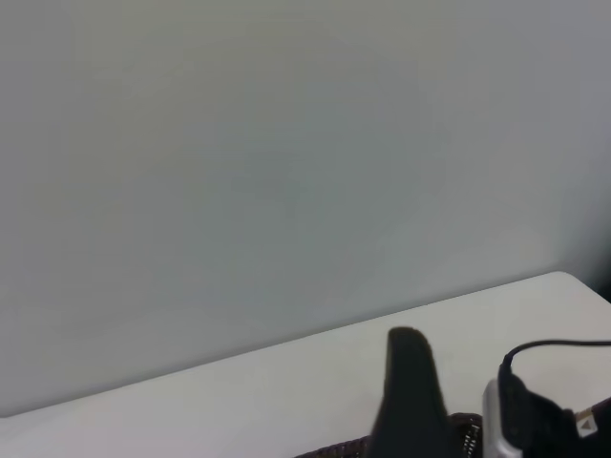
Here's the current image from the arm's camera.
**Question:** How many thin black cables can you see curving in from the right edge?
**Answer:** I can see one thin black cable.

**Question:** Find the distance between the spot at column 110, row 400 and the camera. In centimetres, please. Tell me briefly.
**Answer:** Around 81.8 centimeters.

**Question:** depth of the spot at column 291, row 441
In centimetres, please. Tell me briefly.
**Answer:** Roughly 77.8 centimeters.

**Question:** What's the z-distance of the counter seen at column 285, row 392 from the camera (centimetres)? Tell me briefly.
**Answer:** Somewhere near 84.6 centimeters.

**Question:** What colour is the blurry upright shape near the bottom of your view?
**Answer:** Dark, almost black.

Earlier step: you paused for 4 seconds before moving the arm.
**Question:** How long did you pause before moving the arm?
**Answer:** I paused for 4 seconds.

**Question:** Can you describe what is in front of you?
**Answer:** A pale, flat surface runs along the lower part of the view, with a plain grey area behind it. Near the bottom there is a blurry dark upright shape, with a dark textured item partly hidden behind it. At the lower right are a black and light-coloured object and a thin curved cable.

